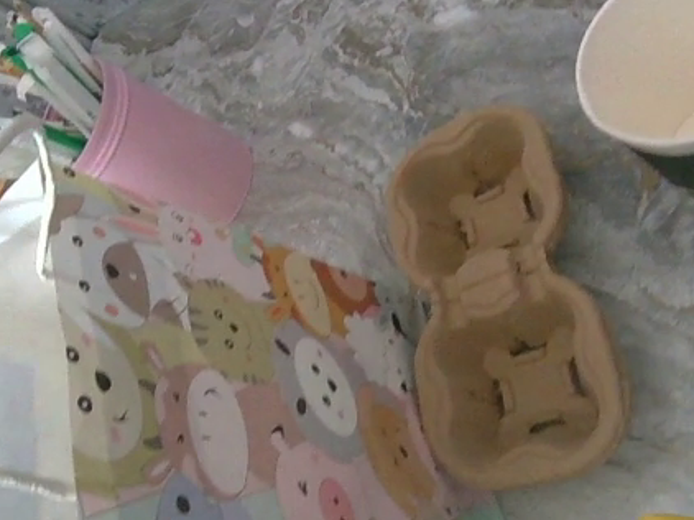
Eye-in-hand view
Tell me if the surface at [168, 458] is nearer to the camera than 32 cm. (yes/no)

yes

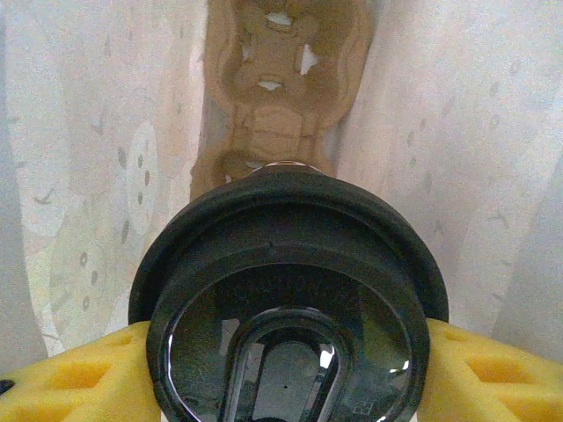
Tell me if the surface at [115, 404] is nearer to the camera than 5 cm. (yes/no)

no

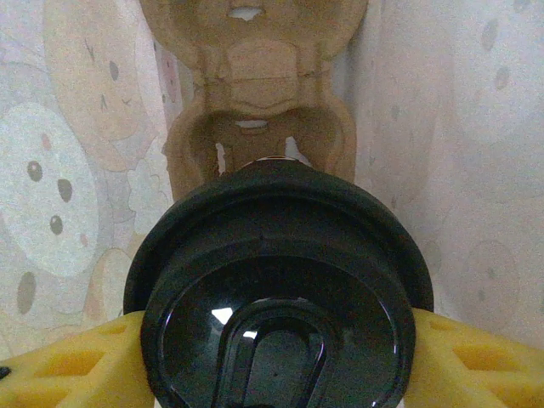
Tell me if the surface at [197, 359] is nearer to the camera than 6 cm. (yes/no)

no

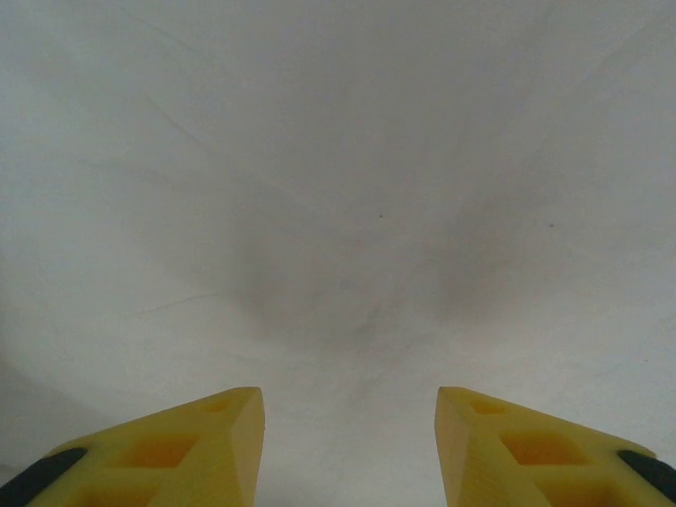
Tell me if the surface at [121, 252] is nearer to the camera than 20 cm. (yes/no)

yes

